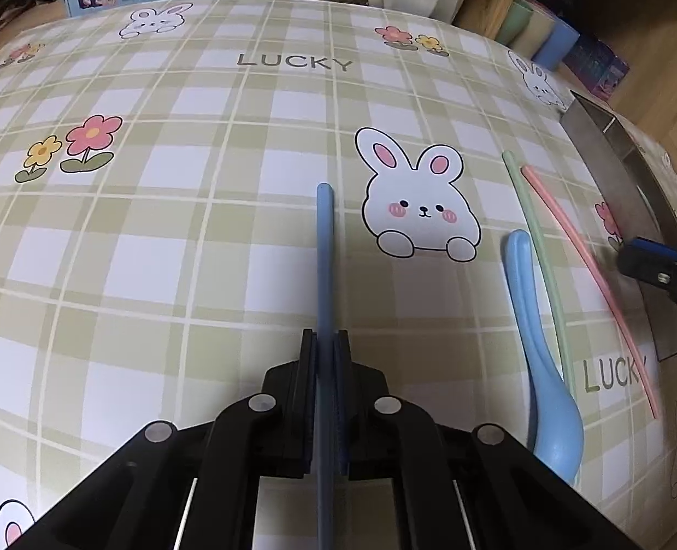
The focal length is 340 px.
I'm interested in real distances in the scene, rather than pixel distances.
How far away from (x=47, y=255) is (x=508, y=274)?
24.4 cm

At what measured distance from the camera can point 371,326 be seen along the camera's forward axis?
143 mm

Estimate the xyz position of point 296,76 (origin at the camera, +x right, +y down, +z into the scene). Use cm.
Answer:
(-3.0, -14.6, 21.6)

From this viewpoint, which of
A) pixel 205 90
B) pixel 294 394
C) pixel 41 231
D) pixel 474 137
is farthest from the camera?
pixel 474 137

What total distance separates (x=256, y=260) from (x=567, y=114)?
13.97 inches

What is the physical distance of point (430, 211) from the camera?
180 millimetres

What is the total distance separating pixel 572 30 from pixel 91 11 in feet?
2.552

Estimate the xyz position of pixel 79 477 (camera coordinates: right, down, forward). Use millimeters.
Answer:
(-102, 85, 86)

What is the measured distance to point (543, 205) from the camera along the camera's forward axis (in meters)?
0.208

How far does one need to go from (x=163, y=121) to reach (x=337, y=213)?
0.126 meters

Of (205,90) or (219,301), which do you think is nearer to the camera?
(219,301)

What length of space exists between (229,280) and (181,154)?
0.274ft

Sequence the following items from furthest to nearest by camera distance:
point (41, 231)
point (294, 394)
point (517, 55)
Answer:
1. point (517, 55)
2. point (41, 231)
3. point (294, 394)

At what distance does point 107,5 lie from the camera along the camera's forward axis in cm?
28.6

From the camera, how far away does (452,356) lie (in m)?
0.145

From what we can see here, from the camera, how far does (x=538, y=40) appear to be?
0.369m

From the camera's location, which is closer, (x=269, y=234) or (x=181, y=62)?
(x=269, y=234)

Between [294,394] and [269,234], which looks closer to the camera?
[294,394]

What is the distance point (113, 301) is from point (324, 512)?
12.2 centimetres

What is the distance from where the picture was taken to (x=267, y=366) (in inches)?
5.02

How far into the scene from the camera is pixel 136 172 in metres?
0.153

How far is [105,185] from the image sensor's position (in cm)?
14.5

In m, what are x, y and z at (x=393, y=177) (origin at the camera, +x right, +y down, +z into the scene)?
(0.032, -0.056, 0.186)
